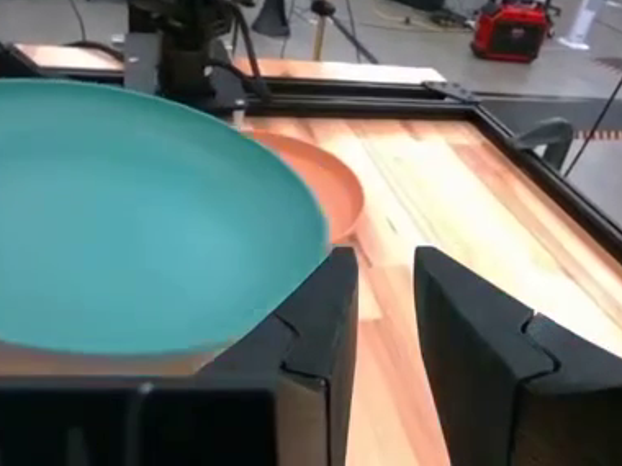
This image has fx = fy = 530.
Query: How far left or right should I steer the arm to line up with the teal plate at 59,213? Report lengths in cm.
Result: left 16.7cm
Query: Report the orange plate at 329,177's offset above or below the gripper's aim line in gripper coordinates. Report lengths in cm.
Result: down 12.7cm
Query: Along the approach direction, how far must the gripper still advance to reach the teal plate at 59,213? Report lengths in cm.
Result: about 16.9cm
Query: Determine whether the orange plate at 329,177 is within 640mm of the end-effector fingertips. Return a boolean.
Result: true
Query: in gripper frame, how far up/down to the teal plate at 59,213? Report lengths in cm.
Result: down 6.6cm
